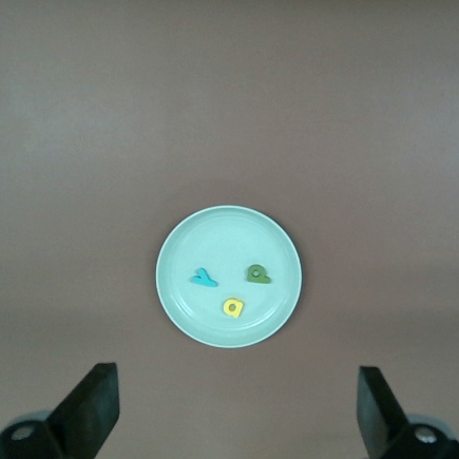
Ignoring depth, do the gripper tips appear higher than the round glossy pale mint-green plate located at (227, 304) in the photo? no
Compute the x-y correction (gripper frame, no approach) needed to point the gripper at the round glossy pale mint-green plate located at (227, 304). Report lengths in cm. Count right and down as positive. -4.3, 9.8
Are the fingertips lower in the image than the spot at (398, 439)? no
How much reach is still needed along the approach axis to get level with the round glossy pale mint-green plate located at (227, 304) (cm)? 40.5
